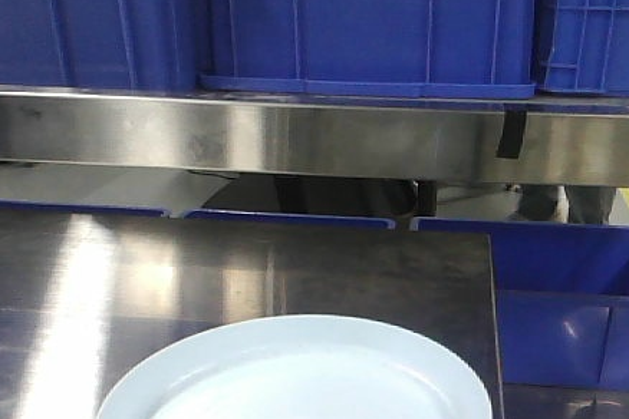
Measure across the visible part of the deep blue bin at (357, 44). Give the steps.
True span ≈ 32.7 cm
Edges: (213, 44), (530, 44)
Apparent span = 530 − 213 = 317 px
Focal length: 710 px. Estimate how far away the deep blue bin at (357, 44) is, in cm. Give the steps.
Depth = focal length × true span ÷ apparent span = 710 × 32.7 ÷ 317 = 73.2 cm
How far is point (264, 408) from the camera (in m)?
0.368
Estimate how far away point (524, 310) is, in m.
1.123
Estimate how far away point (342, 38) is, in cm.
73.0
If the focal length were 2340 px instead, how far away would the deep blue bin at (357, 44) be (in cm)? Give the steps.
Depth = focal length × true span ÷ apparent span = 2340 × 32.7 ÷ 317 = 241.4 cm
